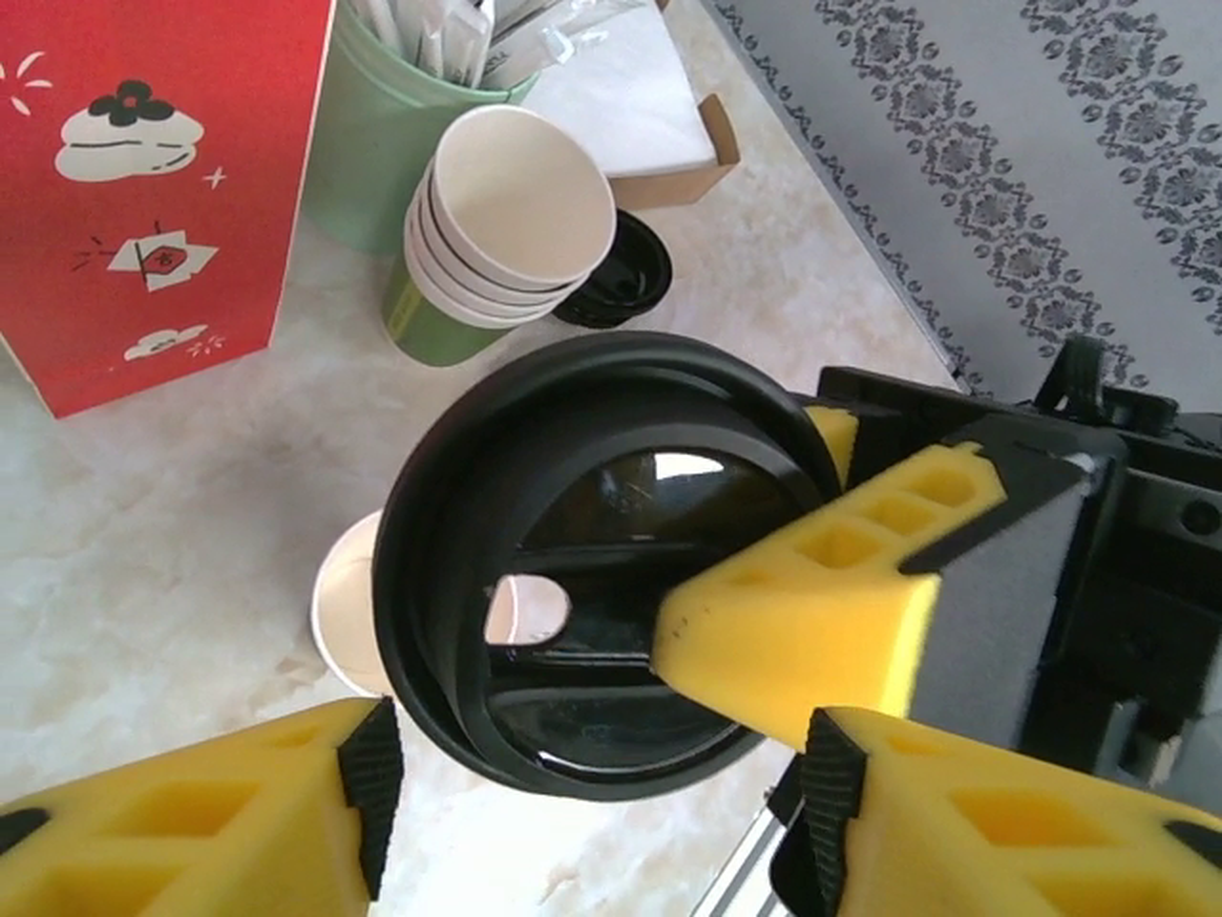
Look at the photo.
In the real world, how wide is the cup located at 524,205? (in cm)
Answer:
8.6
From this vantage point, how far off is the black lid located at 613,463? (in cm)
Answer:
11.6
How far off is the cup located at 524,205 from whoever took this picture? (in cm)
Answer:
37.8
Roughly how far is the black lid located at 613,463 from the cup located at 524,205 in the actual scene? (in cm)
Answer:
29.5
